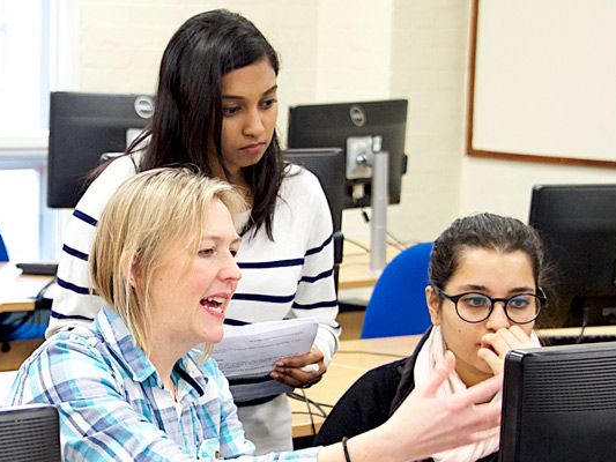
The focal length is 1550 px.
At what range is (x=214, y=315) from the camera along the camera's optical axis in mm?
1758

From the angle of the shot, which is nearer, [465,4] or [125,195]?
[125,195]

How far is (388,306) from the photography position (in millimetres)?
3562

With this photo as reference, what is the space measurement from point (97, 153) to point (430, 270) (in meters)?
1.61

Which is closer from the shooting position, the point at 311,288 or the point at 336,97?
the point at 311,288

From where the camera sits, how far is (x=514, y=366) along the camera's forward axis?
1528mm

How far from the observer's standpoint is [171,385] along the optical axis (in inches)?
71.5

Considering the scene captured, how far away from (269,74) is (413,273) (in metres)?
1.18

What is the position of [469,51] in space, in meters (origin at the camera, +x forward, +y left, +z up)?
(6.26, -0.64, 0.72)

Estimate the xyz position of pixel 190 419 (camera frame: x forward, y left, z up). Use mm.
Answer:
(1815, 138, -222)

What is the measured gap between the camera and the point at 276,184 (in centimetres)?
244

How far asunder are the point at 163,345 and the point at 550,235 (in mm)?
1528

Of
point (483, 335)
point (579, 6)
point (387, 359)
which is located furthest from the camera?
point (579, 6)

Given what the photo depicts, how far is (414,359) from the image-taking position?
2303 mm

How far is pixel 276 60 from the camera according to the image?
245cm

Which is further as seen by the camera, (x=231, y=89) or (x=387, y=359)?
(x=387, y=359)

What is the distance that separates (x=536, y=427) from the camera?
5.06ft

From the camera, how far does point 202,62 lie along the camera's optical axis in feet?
7.76

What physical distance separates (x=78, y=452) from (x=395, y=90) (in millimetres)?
4599

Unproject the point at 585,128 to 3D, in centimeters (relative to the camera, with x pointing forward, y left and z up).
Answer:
(583, -101, 38)

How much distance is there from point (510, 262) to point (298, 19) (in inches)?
162

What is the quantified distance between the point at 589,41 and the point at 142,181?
424 centimetres

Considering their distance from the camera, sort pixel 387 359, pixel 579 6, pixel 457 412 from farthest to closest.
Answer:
1. pixel 579 6
2. pixel 387 359
3. pixel 457 412
